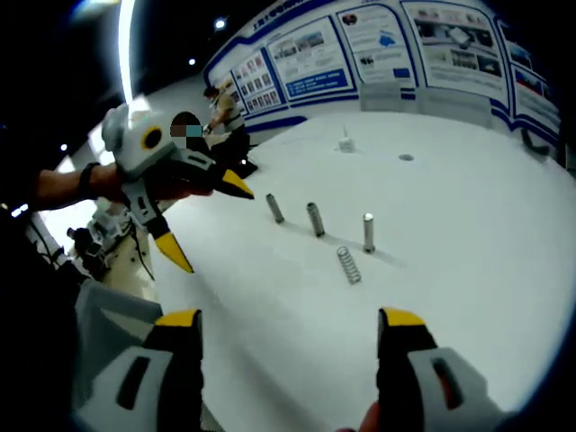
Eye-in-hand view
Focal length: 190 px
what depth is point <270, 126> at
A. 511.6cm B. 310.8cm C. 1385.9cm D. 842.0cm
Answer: B
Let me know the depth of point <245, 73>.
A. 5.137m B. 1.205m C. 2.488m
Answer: C
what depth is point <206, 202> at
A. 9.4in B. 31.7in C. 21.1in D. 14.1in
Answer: C
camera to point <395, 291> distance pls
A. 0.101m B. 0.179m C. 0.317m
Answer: B
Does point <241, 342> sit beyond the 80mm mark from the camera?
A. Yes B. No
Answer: A
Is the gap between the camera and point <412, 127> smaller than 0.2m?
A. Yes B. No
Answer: B
